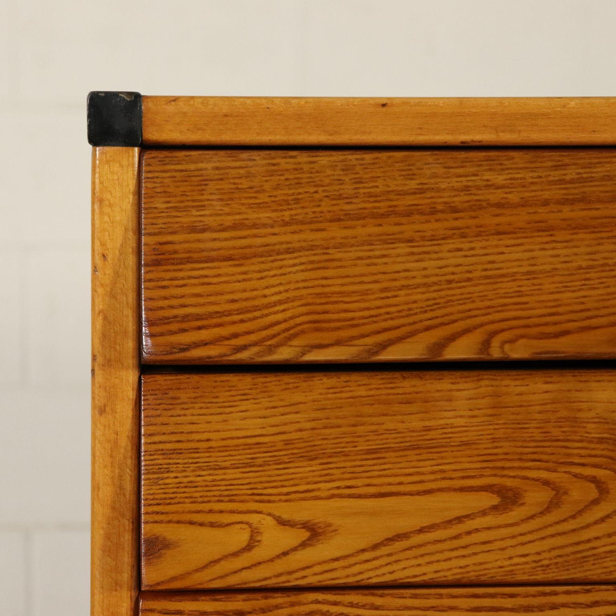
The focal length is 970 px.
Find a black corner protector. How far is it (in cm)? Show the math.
Pixel: (114, 118)
Edge pixels: (87, 103), (141, 133)
Apparent size = √((141 − 87)² + (133 − 103)²) = 62 px
Actual size ≈ 4.4 cm
Distance = focal length × actual size ÷ apparent size = 970 × 4.4 ÷ 62 = 68.8 cm
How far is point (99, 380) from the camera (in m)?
0.70
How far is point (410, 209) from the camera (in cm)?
70.0
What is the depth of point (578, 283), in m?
0.71
